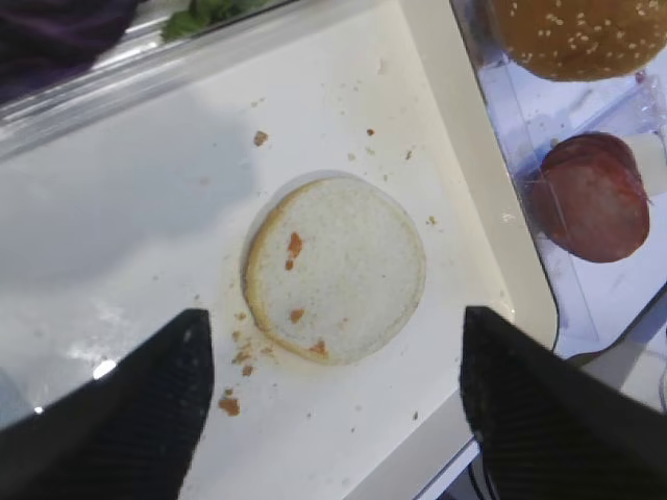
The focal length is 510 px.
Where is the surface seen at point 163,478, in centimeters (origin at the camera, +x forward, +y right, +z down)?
(9.0, -3.0, 4.4)

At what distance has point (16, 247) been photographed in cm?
18.2

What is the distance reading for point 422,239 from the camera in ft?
0.915

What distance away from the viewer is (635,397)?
449 millimetres

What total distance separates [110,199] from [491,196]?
196mm

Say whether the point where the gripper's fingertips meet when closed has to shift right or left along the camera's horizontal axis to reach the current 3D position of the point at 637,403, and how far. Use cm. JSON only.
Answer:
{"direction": "right", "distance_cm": 4.4}

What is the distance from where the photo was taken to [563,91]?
0.340 metres

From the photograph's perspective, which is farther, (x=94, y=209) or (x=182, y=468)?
(x=94, y=209)

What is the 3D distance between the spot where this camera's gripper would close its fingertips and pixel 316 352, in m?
0.129

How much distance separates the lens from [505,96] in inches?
10.83

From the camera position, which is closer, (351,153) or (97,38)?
(97,38)

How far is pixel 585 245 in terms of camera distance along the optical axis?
11.37 inches

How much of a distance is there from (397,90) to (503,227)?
10.0 cm

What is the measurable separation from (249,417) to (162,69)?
15.4 cm

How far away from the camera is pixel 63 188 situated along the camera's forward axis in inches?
7.42

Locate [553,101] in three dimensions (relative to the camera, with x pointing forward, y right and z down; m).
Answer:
(0.335, 0.143, -0.081)

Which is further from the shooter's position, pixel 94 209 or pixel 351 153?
pixel 351 153

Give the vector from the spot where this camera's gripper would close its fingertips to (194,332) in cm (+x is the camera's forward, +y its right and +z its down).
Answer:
(-1.6, -3.0, -0.6)

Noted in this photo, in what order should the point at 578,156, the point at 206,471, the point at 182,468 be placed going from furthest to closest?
the point at 578,156 > the point at 206,471 > the point at 182,468

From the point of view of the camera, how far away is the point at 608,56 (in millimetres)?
235

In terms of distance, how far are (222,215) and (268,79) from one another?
0.208 feet

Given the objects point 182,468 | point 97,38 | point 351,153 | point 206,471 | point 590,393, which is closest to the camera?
point 590,393

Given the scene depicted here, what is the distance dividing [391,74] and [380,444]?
192mm

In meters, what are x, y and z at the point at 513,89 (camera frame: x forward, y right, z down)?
(0.278, 0.096, -0.074)

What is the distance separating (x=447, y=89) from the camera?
0.887 ft

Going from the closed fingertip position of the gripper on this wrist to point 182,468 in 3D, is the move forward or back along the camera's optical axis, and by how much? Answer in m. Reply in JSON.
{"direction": "back", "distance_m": 0.020}

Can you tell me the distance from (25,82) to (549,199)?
25.6 cm
